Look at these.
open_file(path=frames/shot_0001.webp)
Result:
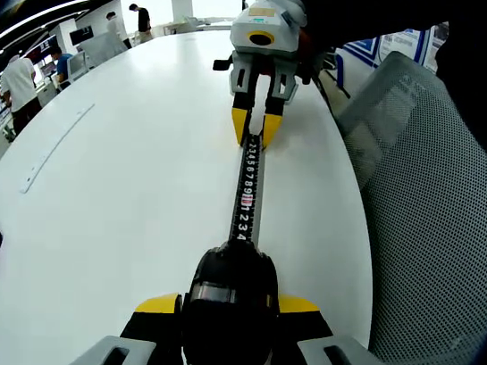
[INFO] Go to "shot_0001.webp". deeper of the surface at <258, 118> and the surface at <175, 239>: the surface at <258, 118>
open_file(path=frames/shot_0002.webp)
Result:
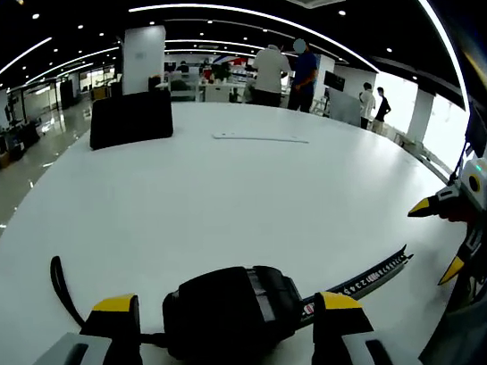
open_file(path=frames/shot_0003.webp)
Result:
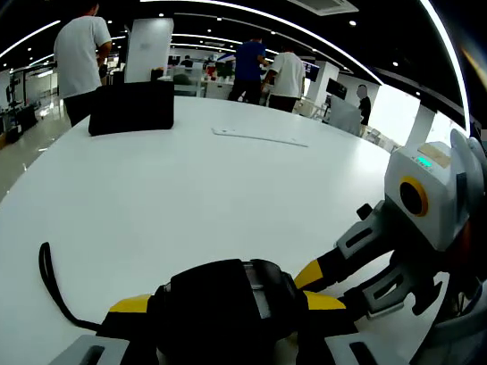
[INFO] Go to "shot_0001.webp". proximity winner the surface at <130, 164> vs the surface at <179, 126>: the surface at <130, 164>
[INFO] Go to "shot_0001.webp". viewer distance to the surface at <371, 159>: 0.248 metres
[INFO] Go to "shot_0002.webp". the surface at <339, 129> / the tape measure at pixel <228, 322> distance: 0.900 metres
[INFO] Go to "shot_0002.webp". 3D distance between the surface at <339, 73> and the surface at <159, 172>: 8.057 metres
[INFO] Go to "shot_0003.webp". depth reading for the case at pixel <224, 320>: 0.062 metres
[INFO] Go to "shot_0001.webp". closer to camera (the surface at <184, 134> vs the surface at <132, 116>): the surface at <184, 134>
